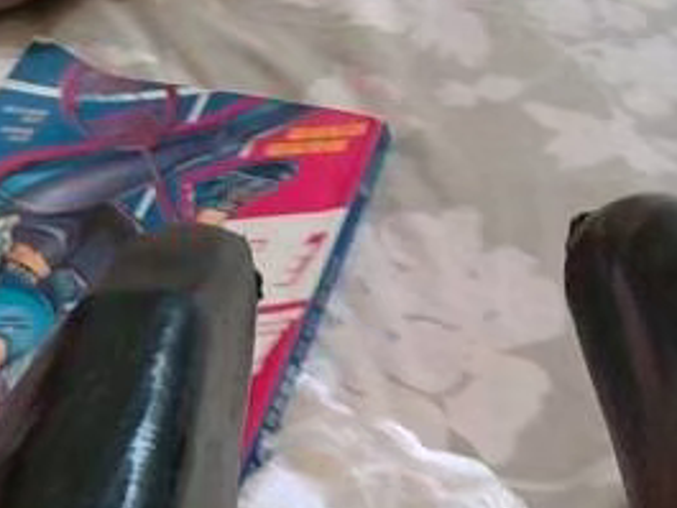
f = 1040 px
In camera coordinates, point (144,381) has a depth of 0.069 m.
The distance from point (425,220) to point (14,218) is 0.144 m.
Between point (325,419) and point (14,218), the lens is nearest to point (325,419).
